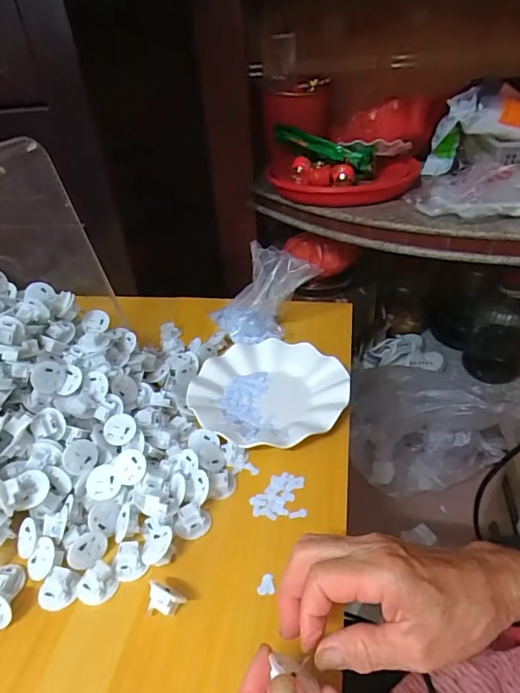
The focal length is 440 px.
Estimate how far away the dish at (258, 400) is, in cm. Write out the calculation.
Opposite edges: (186, 392), (350, 392)
True span ≈ 19.7 cm
Span in pixels = 350 − 186 = 164 px
Depth = focal length × true span ÷ span in pixels = 440 × 19.7 ÷ 164 = 52.9 cm
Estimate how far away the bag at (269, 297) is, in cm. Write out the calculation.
Opposite edges: (284, 251), (234, 343)
True span ≈ 15.2 cm
Span in pixels = √((284 − 234)² + (343 − 251)²) = 105 px
Depth = focal length × true span ÷ span in pixels = 440 × 15.2 ÷ 105 = 63.7 cm
